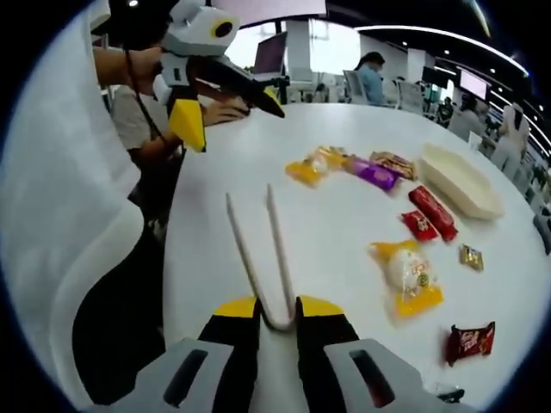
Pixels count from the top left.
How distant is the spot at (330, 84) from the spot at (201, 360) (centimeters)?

About 509.1 cm.

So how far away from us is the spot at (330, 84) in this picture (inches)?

About 144.3 in.

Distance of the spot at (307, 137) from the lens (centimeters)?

About 33.5 cm.

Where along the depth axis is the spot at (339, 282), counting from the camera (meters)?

About 0.128 m.

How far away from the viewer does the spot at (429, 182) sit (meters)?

About 0.219 m.

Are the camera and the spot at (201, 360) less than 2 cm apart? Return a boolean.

False

